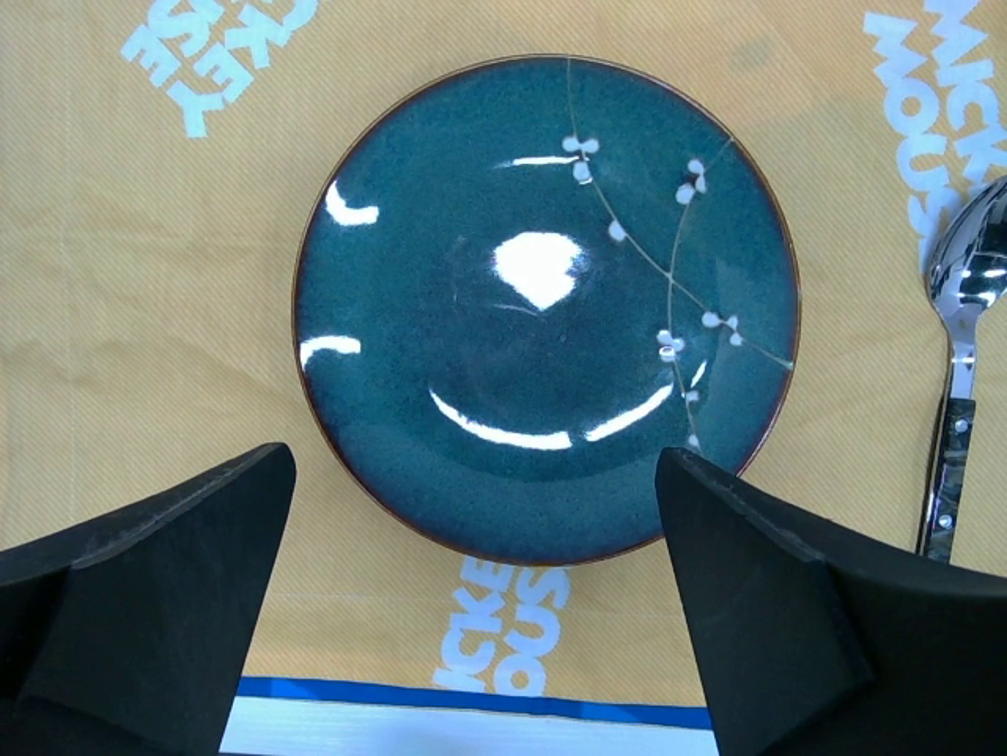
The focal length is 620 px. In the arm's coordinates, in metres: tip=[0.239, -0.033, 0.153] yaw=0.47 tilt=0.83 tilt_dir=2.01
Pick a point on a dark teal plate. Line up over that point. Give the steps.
Dark teal plate: pixel (505, 353)
Where the gripper would land: (478, 409)
Offset right in the picture ≈ 0.012 m
Offset up in the picture ≈ 0.025 m
Picture right, in the arm's axes = (cos(yaw), sin(yaw)) = (cos(0.47), sin(0.47)) = (0.892, 0.453)
Picture up, in the arm's axes = (-sin(yaw), cos(yaw)) = (-0.453, 0.892)
Move = offset right * picture right + offset up * picture up = 0.012 * (0.892, 0.453) + 0.025 * (-0.453, 0.892) = (-0.001, 0.028) m
Goal = tip + move = (0.239, -0.033) + (-0.001, 0.028) = (0.238, -0.005) m
Length of the move = sqrt((-0.001)^2 + 0.028^2) = 0.028 m
Already lined up (within 0.02 m)? 0.028 >= 0.02, so no
